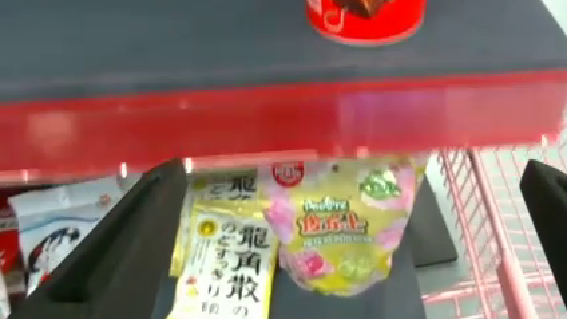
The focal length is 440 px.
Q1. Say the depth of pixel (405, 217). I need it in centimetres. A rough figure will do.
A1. Roughly 49 centimetres.

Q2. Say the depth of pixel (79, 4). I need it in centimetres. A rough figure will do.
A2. Roughly 27 centimetres.

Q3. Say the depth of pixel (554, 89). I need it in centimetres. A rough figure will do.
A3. Roughly 23 centimetres.

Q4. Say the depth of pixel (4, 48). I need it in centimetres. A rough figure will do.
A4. Roughly 24 centimetres.

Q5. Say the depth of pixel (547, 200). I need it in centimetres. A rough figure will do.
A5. Roughly 11 centimetres.

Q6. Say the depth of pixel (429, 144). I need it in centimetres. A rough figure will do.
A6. Roughly 24 centimetres.

